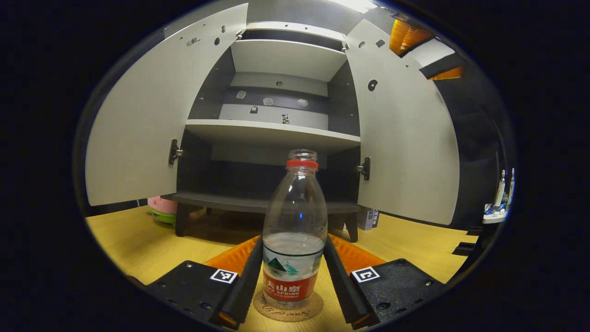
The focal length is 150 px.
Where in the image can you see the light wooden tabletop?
(124,240)

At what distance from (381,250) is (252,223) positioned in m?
0.472

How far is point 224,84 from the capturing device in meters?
0.486

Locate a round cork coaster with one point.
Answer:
(288,314)

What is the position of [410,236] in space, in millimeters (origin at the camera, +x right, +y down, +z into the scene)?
(443, 292, 371)

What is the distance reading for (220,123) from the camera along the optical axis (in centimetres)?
30.5

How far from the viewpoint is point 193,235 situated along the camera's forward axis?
324 mm

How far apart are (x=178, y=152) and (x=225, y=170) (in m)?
0.287

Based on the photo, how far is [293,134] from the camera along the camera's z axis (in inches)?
14.81

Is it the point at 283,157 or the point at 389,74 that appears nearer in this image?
the point at 389,74

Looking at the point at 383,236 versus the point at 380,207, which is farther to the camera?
the point at 383,236

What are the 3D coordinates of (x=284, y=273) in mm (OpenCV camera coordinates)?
(-8, 103, 98)

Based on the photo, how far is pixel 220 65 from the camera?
37.2cm

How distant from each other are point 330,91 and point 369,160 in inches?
19.47

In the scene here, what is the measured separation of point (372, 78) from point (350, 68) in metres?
0.188

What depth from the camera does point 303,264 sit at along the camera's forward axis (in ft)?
0.326

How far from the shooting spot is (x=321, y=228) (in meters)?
0.112

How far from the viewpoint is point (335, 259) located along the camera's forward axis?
0.306 ft
